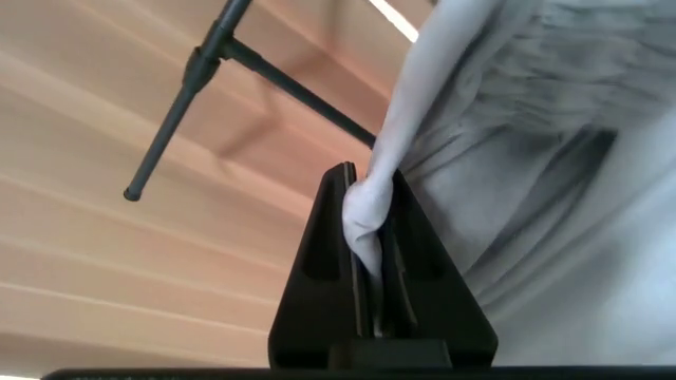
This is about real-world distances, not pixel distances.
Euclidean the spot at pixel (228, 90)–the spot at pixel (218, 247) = 17.1 inches
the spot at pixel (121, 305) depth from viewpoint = 37.0 inches
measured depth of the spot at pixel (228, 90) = 25.8 inches
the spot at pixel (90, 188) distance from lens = 28.5 inches
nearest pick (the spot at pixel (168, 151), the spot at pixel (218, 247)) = the spot at pixel (168, 151)
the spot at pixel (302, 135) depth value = 30.0 inches
